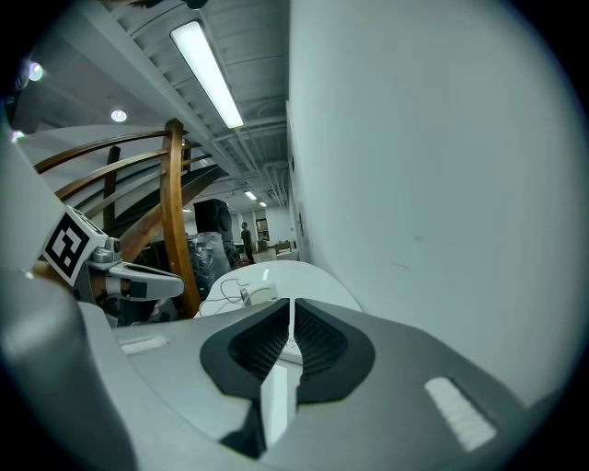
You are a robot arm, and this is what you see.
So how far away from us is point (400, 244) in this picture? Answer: Maybe 18.7 cm.
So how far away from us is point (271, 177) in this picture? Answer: Maybe 295.1 cm.
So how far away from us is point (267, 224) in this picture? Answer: Maybe 395.5 cm.
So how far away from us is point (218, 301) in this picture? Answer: Maybe 48.1 cm.
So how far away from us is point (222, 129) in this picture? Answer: Maybe 154.9 cm.
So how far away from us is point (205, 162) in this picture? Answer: Maybe 270.7 cm.
